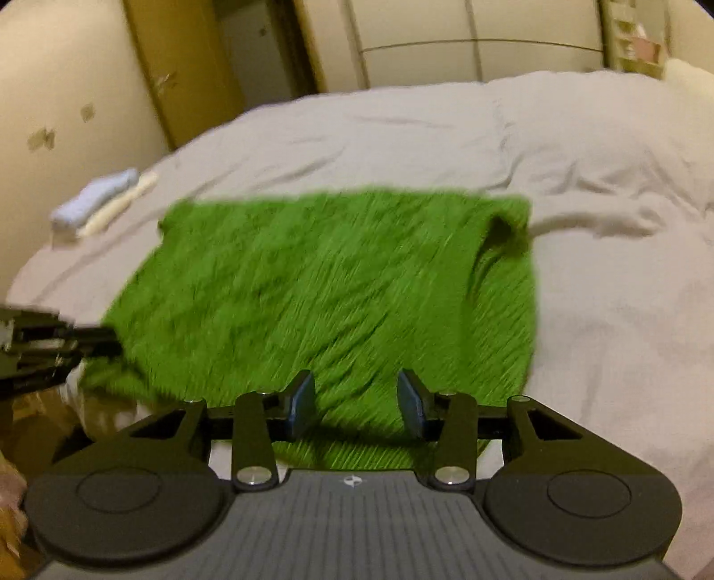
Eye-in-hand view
Prompt: Distance of pixel column 379, row 61 from the lens?
Response: 180.2 cm

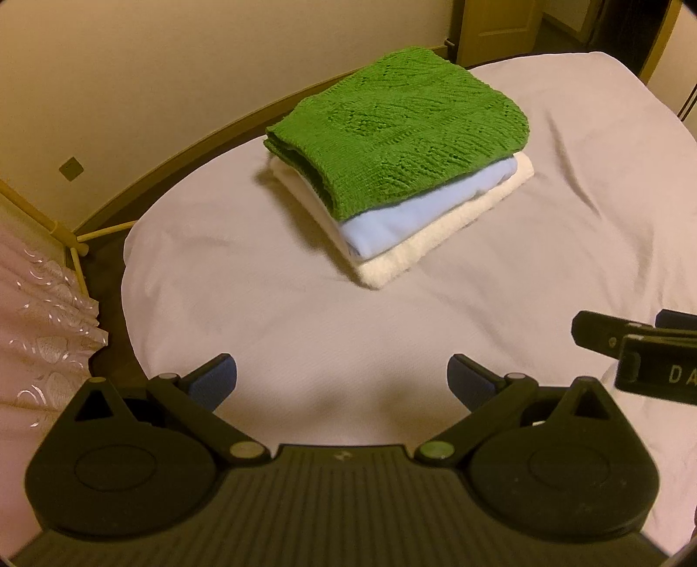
Prompt: Distance of pixel column 204, row 388 from the lens?
Response: 10.9 cm

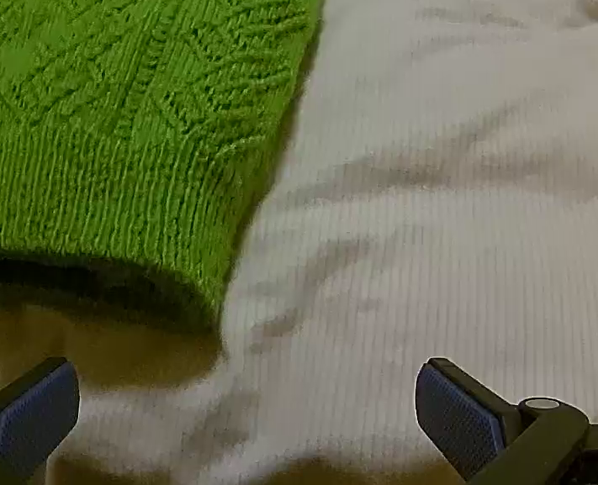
Prompt: Distance of pixel column 87, row 129 from the lens?
Response: 21.5 cm

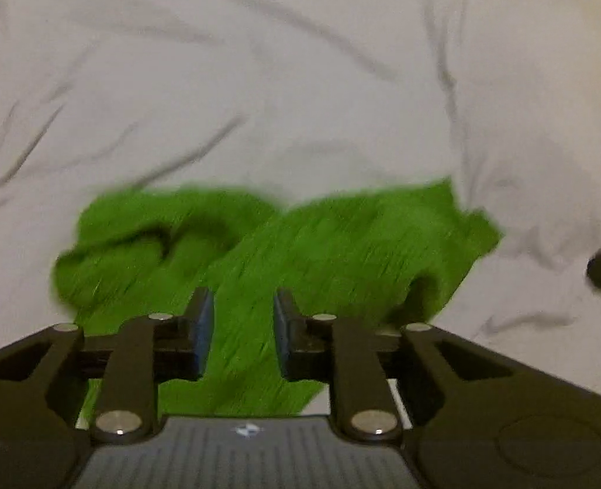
Prompt: Distance of pixel column 90, row 323 from the lens?
Response: 32.9 cm

